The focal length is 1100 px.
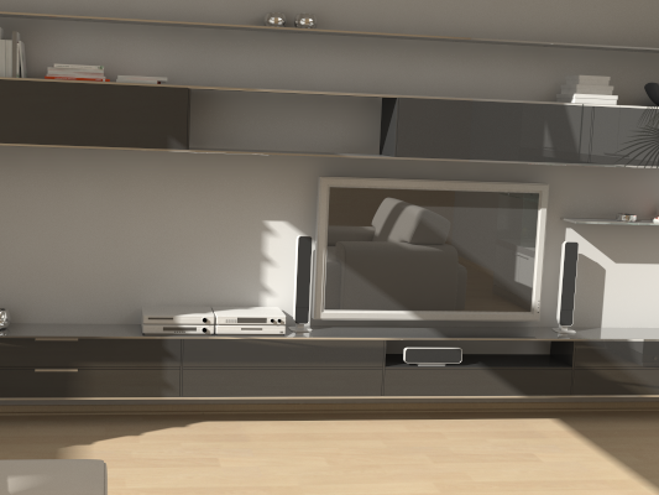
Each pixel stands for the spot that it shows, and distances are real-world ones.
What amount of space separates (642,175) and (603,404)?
1.27m

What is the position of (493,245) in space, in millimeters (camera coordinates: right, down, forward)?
(859, -10, 5760)

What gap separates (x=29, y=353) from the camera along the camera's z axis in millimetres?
5143

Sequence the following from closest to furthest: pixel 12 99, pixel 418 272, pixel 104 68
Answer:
pixel 12 99
pixel 104 68
pixel 418 272

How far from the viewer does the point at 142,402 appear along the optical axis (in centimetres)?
559

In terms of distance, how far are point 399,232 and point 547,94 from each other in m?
1.08

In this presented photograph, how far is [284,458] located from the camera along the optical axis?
4.97 m

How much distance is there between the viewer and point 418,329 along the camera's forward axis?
18.8ft

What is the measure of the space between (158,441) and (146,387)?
29 centimetres

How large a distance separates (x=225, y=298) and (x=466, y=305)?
1263mm

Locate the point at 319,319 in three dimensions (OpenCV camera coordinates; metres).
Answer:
(-0.05, 0.38, 5.72)

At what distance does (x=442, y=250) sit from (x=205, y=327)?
1.30 m

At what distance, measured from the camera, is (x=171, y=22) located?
518 cm

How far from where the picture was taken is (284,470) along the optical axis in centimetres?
480

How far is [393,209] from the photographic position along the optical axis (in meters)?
5.63

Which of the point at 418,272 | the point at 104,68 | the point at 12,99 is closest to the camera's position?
the point at 12,99

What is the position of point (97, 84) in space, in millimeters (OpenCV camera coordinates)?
(-1075, -752, 5047)

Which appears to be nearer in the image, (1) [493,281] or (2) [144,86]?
(2) [144,86]

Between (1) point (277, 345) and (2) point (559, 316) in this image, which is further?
(2) point (559, 316)

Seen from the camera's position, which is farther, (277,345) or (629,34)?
(629,34)

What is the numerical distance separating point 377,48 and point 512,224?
3.78 ft

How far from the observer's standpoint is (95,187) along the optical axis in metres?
5.40

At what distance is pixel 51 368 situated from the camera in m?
5.17
